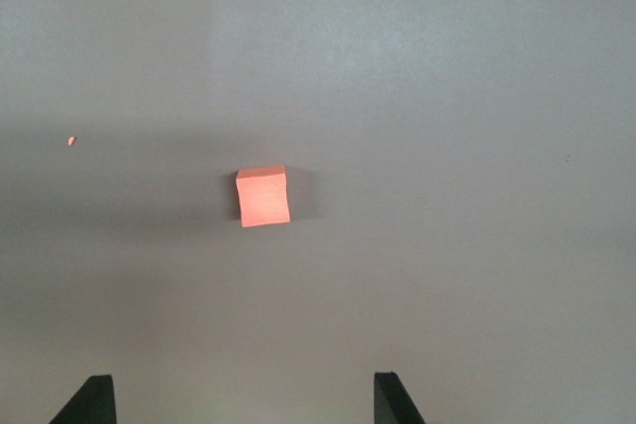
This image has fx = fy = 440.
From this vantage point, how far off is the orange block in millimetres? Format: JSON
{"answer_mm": 537}
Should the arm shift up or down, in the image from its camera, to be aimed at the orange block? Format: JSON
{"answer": "up"}
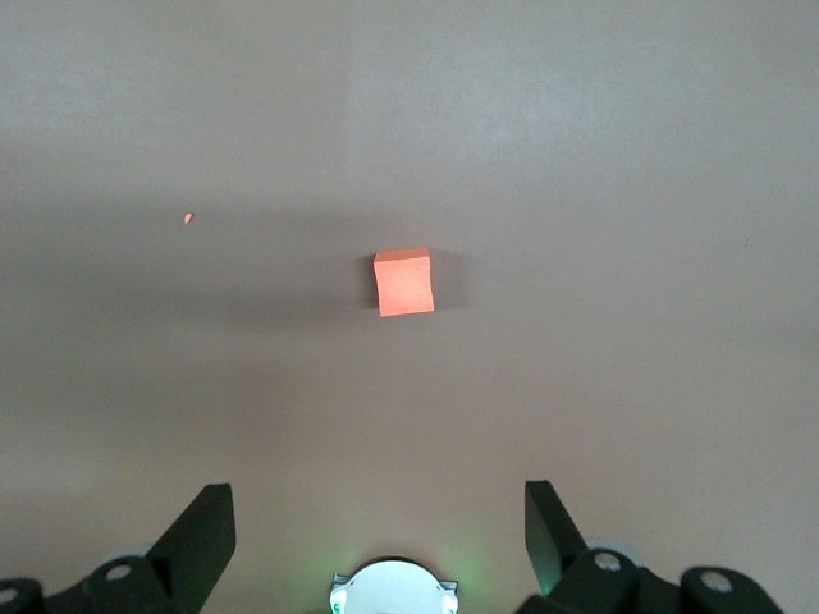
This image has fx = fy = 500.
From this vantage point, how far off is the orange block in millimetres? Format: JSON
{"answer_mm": 536}
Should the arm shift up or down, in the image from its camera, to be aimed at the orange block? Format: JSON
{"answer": "up"}
